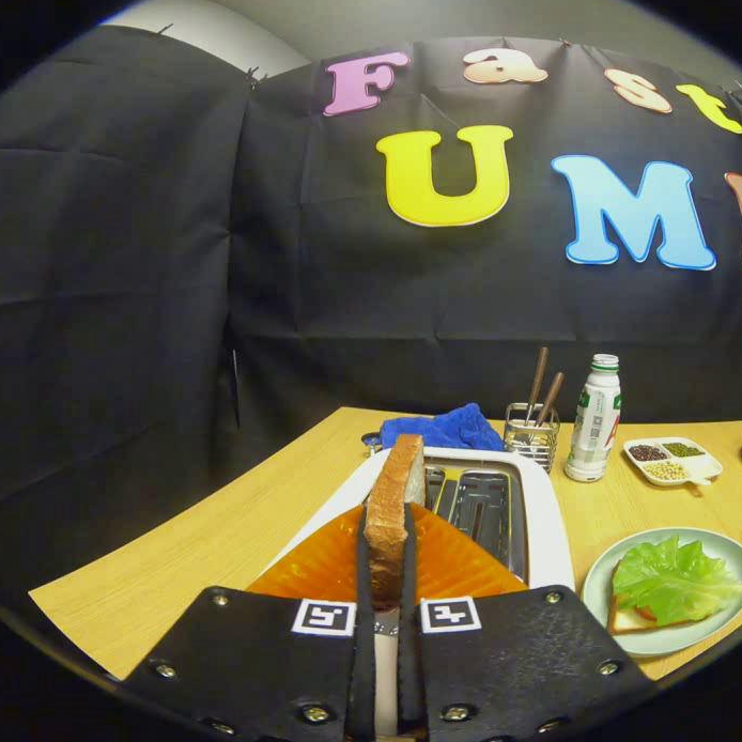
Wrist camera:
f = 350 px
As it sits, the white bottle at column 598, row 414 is 19.4 centimetres tall.
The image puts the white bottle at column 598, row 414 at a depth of 40.9 centimetres.
